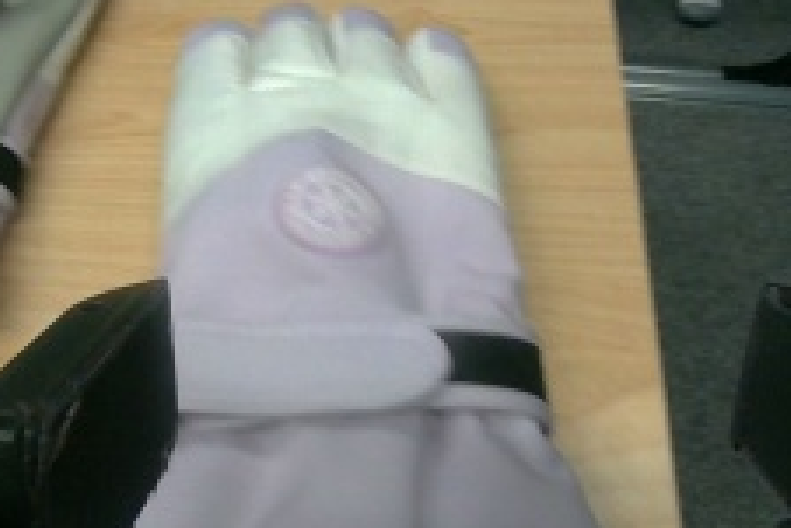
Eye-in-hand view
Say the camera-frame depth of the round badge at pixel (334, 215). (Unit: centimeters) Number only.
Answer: 19.4
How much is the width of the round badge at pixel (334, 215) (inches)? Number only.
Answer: 1.1
